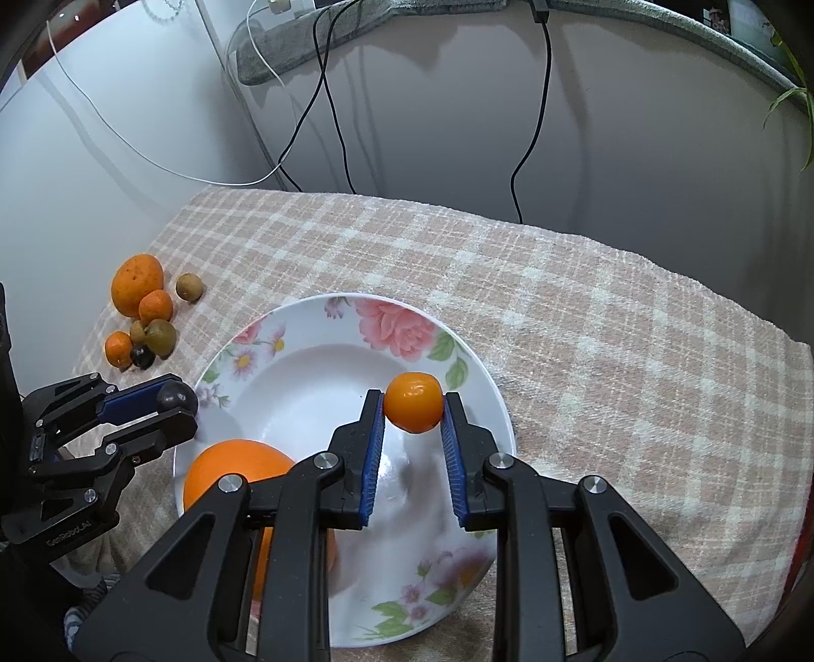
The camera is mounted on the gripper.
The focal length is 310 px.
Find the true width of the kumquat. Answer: 22 millimeters
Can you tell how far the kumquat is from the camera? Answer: 109 millimeters
